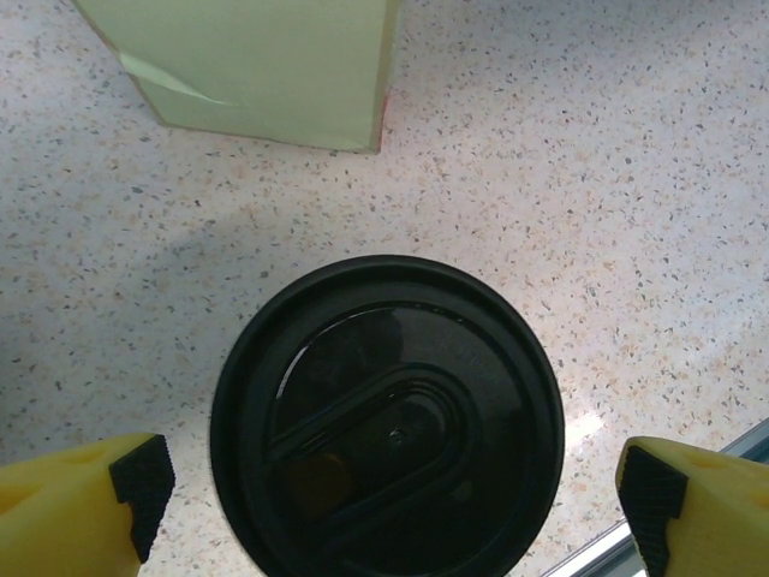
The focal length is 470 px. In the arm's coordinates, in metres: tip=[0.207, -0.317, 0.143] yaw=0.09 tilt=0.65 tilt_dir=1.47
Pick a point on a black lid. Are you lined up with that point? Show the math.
Black lid: at (388, 415)
Where the gripper would land if lowered vertically: (376, 438)
Offset right in the image ≈ 0.004 m
Offset up in the image ≈ 0.006 m
Image right, in the arm's axes = (cos(yaw), sin(yaw)) = (cos(0.09), sin(0.09)) = (0.996, 0.090)
Image up, in the arm's axes = (-sin(yaw), cos(yaw)) = (-0.090, 0.996)
Move = offset right × image right + offset up × image up = 0.004 × (0.996, 0.090) + 0.006 × (-0.090, 0.996) = (0.003, 0.006) m
New position = tip + move = (0.207, -0.317) + (0.003, 0.006) = (0.210, -0.311) m
Distance to move = √(0.003² + 0.006²) = 0.007 m
Lined up (within 0.02 m)? 0.007 < 0.02, so yes
